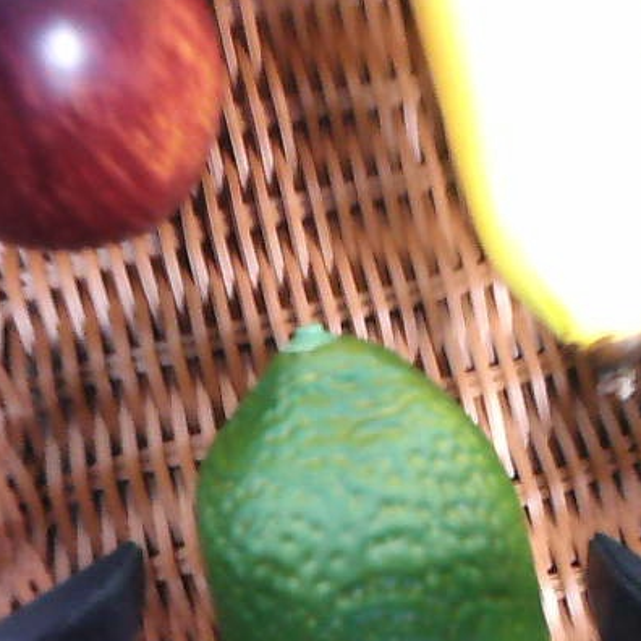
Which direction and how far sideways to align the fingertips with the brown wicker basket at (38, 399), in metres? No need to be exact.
0.07 metres to the left
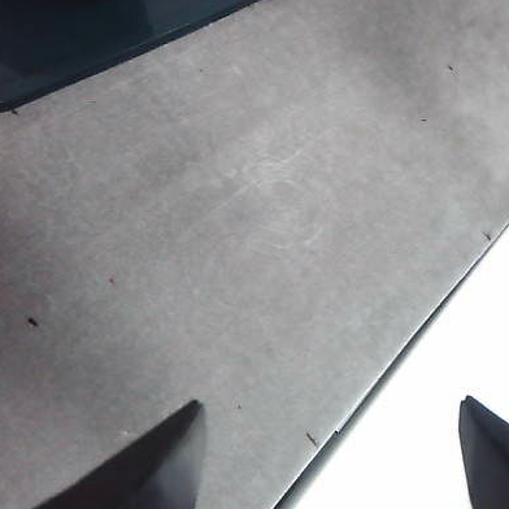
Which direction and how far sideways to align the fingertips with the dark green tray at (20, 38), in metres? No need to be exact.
0.18 metres to the left
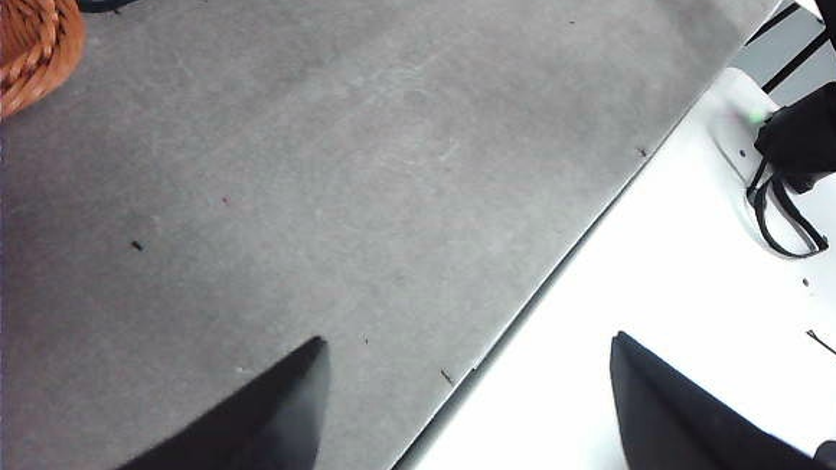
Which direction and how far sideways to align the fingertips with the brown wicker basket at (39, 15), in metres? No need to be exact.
0.17 metres to the left
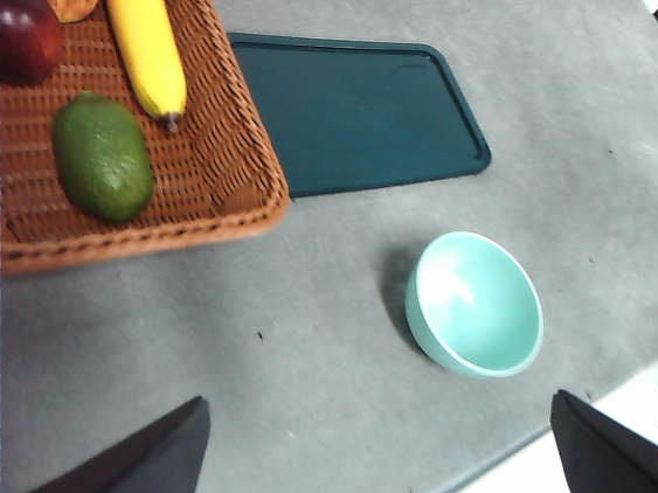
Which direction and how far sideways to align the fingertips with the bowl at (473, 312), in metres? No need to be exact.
0.08 metres to the right
